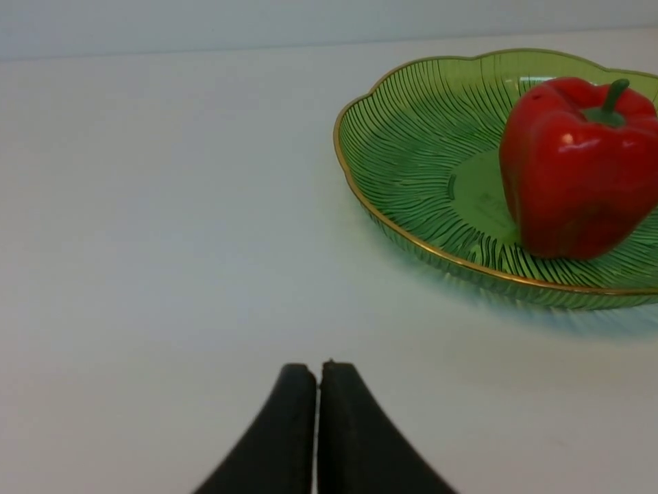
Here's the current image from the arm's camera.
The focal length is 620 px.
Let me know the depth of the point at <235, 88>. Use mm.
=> 499
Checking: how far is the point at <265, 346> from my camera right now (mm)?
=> 296
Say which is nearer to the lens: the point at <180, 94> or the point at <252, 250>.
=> point at <252, 250>
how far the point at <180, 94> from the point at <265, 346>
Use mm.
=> 272
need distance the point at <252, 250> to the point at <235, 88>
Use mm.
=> 201
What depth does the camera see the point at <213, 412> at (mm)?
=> 267
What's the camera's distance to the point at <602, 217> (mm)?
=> 300
